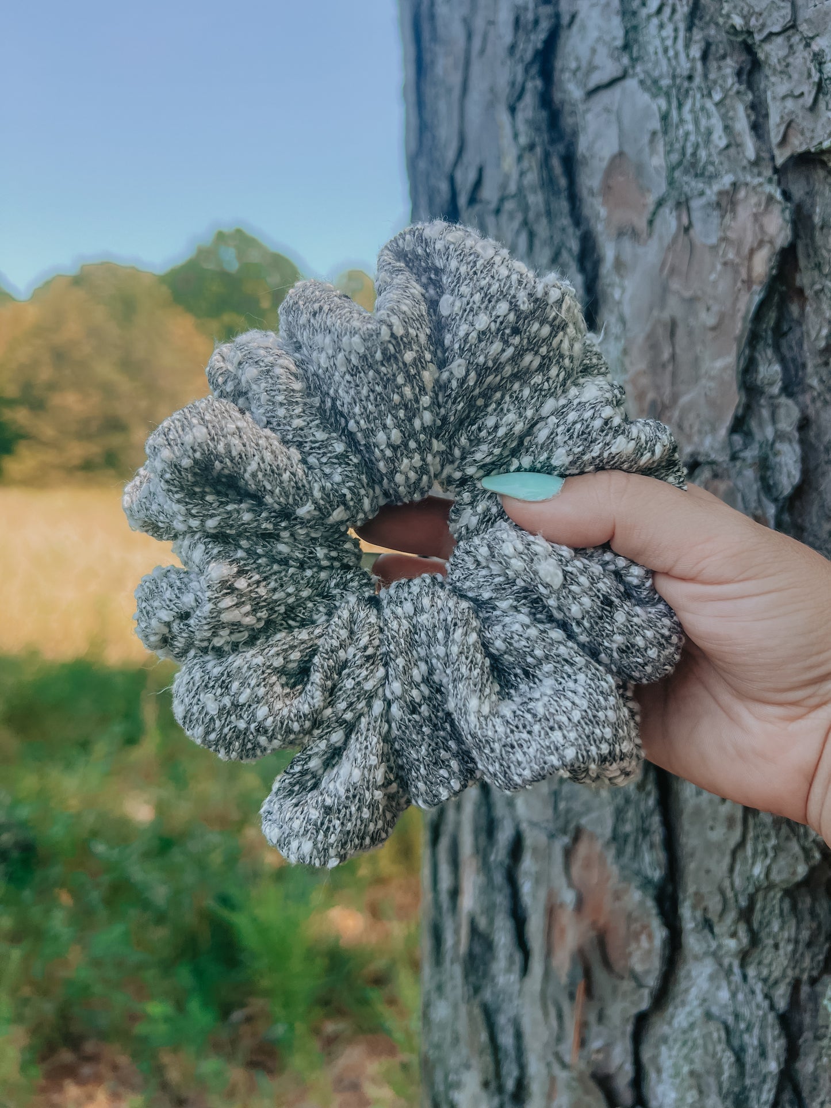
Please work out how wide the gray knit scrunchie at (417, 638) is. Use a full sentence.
From the image, the width of the gray knit scrunchie at (417, 638) is estimated at 15.5 centimeters.
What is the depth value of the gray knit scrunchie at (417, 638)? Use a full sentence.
The depth of the gray knit scrunchie at (417, 638) is 19.8 centimeters.
